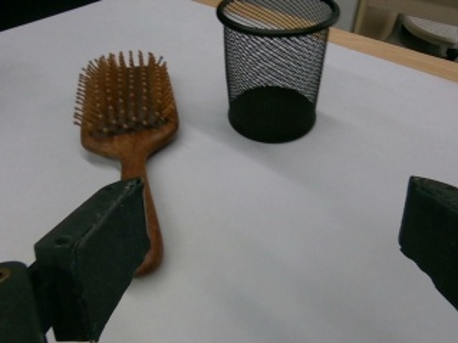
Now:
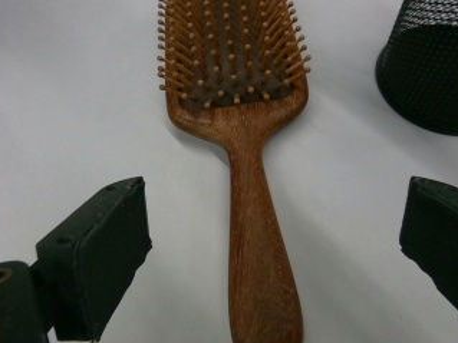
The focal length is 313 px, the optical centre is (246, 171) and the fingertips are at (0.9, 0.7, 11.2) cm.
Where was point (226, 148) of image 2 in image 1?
[119, 159]
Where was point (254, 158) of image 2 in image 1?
[139, 164]
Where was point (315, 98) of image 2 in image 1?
[187, 130]
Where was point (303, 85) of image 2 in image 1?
[175, 120]
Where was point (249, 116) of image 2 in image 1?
[136, 138]
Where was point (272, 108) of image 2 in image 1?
[152, 133]
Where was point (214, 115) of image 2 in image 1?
[112, 140]
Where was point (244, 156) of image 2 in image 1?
[131, 162]
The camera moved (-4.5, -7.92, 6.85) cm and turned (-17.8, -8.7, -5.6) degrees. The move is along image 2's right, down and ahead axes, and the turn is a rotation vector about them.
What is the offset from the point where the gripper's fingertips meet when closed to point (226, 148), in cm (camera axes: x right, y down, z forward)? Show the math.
Match in image 1: (119, 159)
Lens distortion: small
Corrected for the turn = (119, 159) rotated by (17.8, 8.7, 5.6) degrees = (172, 50)
Parallax in y = 50 - 148 = -98 px
Pixels from centre = 50 - 171 = -121 px
Depth = (focal length * move down - pixels from centre * move ahead) / parallax = (313 * (-7.92) - (-121) * 6.85) / (-98) = (-2478.96 - (-828.85)) / (-98) = -1650.11 / (-98) = 16.8 cm
Right of the camera = (x - centre x) * depth / focal length = (226 - 246) * 16.8 / 313 = -1.1 cm
Down from the camera = (y - centre y) * depth / focal length = (148 - 171) * 16.8 / 313 = -1.2 cm
Offset = (right, down, depth) - fingertips = (-1.1, -1.2, 16.8) - (0.9, 0.7, 11.2) = (-2.0, -1.9, 5.6) cm
If I closed now, would that point be between the fingertips? no
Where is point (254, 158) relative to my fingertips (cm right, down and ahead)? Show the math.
Match in image 1: (139, 164)
Lens distortion: small
Corrected for the turn = (139, 164) rotated by (17.8, 8.7, 5.6) degrees = (191, 56)
Parallax in y = 56 - 158 = -102 px
Pixels from centre = 56 - 171 = -115 px
Depth = (focal length * move down - pixels from centre * move ahead) / parallax = (313 * (-7.92) - (-115) * 6.85) / (-102) = (-2478.96 - (-787.75)) / (-102) = -1691.21 / (-102) = 16.6 cm
Right of the camera = (x - centre x) * depth / focal length = (254 - 246) * 16.6 / 313 = 0.4 cm
Down from the camera = (y - centre y) * depth / focal length = (158 - 171) * 16.6 / 313 = -0.7 cm
Offset = (right, down, depth) - fingertips = (0.4, -0.7, 16.6) - (0.9, 0.7, 11.2) = (-0.5, -1.4, 5.4) cm
If I closed now, would that point be between the fingertips? no
